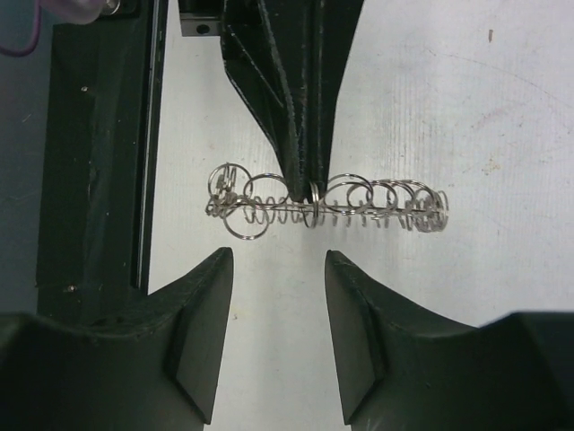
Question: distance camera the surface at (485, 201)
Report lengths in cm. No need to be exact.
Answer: 33 cm

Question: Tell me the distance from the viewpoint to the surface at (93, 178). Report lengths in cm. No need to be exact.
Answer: 42 cm

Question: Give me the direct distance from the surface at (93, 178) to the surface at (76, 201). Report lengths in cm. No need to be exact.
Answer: 4 cm

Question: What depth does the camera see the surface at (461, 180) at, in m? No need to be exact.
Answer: 0.33 m

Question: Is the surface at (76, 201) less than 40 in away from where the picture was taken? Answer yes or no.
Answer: yes

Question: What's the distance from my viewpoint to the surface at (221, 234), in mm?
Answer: 384 mm

